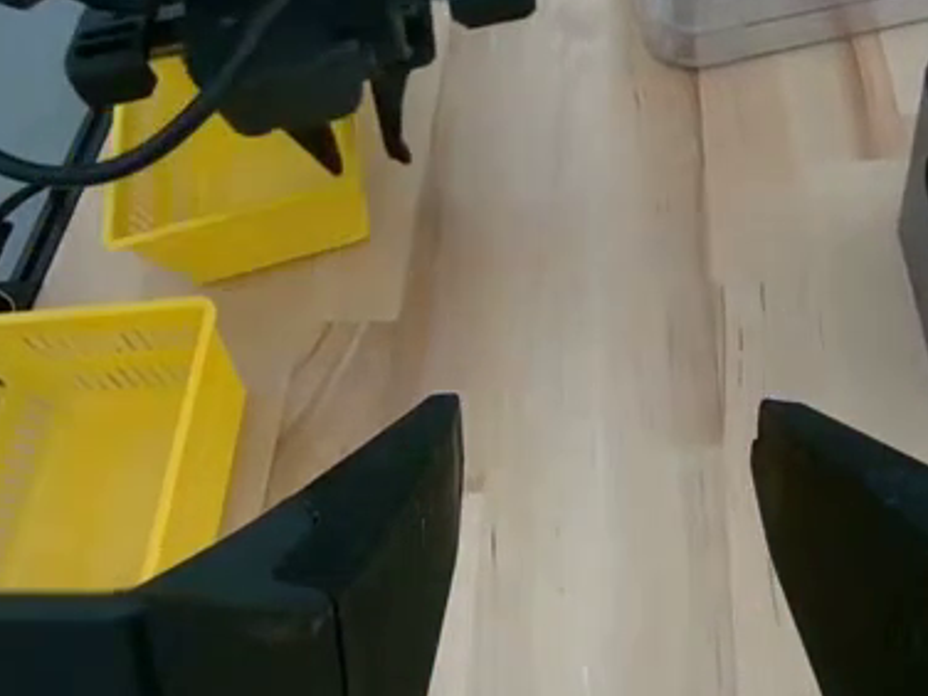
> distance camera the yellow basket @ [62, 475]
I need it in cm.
33.7 cm.
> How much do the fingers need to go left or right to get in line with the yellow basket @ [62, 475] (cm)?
Left: 21.5 cm.
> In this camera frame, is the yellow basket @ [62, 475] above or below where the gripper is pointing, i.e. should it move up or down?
Down.
